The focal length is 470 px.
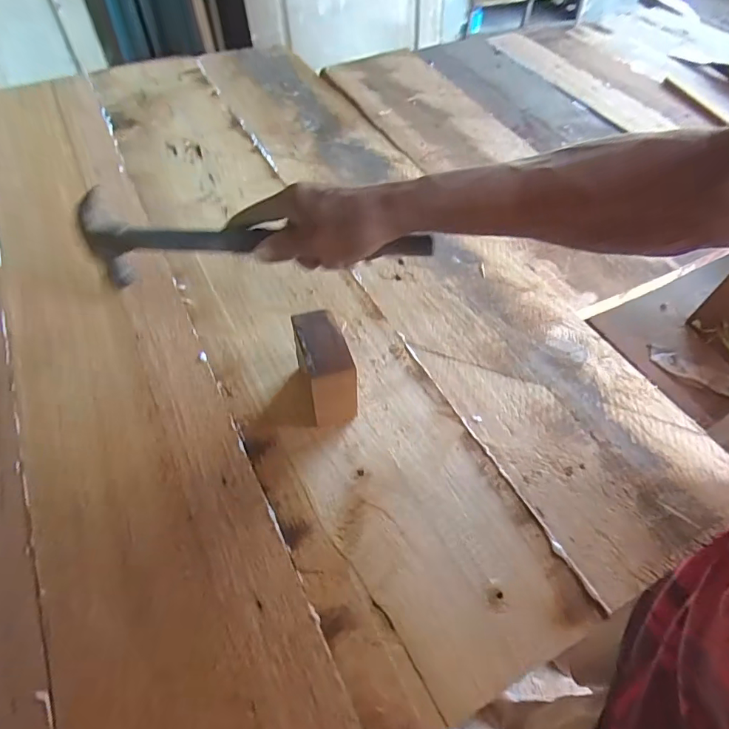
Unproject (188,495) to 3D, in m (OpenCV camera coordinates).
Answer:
(-0.147, 0.109, 0.393)

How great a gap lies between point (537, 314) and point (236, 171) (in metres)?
0.471

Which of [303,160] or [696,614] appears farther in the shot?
[303,160]

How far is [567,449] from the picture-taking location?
0.424m

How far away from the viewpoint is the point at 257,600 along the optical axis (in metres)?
0.347

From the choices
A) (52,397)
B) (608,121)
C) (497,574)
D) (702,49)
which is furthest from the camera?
(702,49)

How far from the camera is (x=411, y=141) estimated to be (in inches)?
29.18

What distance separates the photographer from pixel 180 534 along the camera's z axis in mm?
374

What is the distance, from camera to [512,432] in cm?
43.5

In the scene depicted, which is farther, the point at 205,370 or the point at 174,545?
the point at 205,370

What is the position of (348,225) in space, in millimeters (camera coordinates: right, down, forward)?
(-13, -116, 396)

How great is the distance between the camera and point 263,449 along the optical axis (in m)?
0.420

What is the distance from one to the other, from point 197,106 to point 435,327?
61.1 cm

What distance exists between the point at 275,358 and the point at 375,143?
1.458 ft

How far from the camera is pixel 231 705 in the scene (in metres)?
0.310

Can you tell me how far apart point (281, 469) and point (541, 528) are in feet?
0.723

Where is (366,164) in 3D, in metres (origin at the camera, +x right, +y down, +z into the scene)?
(0.003, -0.301, 0.709)

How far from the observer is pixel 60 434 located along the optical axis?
1.378 feet

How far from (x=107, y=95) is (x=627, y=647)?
1.068m

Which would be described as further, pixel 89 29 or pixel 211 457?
pixel 89 29

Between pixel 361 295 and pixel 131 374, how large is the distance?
253 mm

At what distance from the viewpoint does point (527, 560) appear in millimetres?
365

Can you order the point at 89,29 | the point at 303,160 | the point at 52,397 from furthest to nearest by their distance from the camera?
the point at 89,29
the point at 303,160
the point at 52,397
